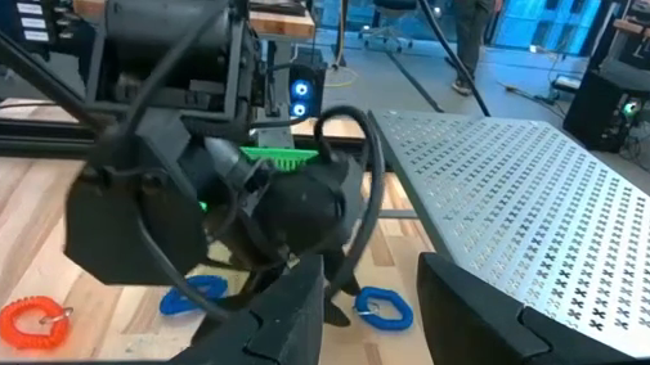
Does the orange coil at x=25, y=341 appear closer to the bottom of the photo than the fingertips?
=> Yes.
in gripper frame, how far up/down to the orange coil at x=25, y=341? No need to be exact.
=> You'd move 6in down.
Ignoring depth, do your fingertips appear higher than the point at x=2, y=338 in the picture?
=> Yes.
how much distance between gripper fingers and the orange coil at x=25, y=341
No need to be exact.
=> My estimate: 13in.
